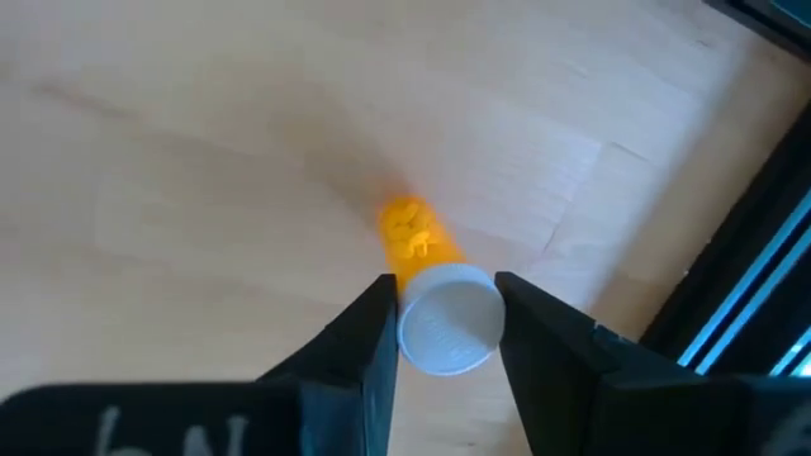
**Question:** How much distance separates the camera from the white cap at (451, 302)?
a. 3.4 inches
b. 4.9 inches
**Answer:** a

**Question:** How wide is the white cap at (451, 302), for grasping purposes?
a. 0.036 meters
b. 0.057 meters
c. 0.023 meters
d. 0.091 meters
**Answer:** c

